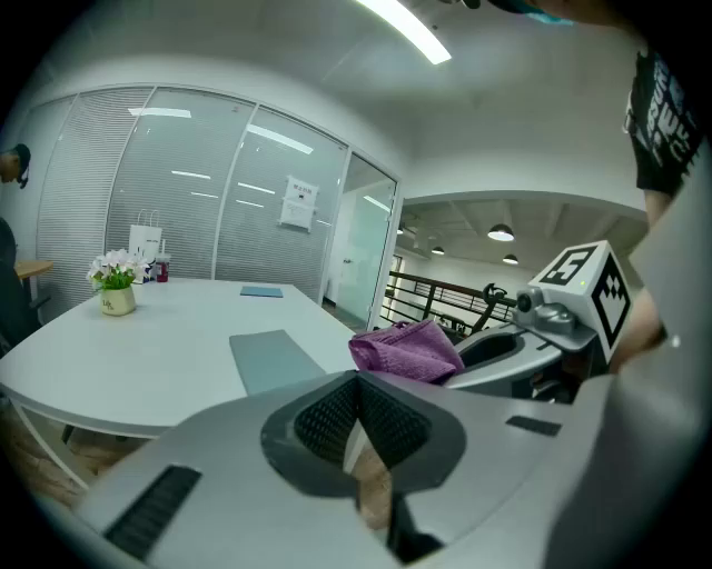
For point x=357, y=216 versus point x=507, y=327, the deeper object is point x=357, y=216.
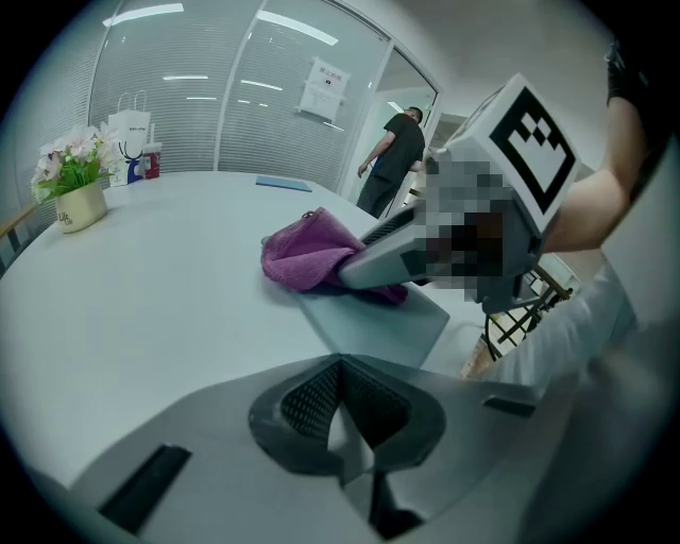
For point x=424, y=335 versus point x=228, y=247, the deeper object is point x=228, y=247.
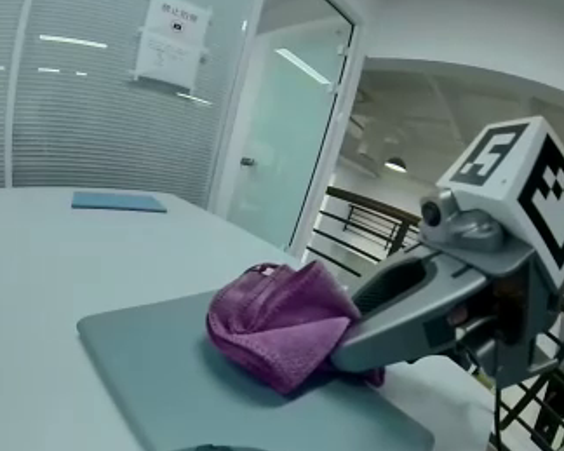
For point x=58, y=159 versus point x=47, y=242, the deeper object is point x=58, y=159.
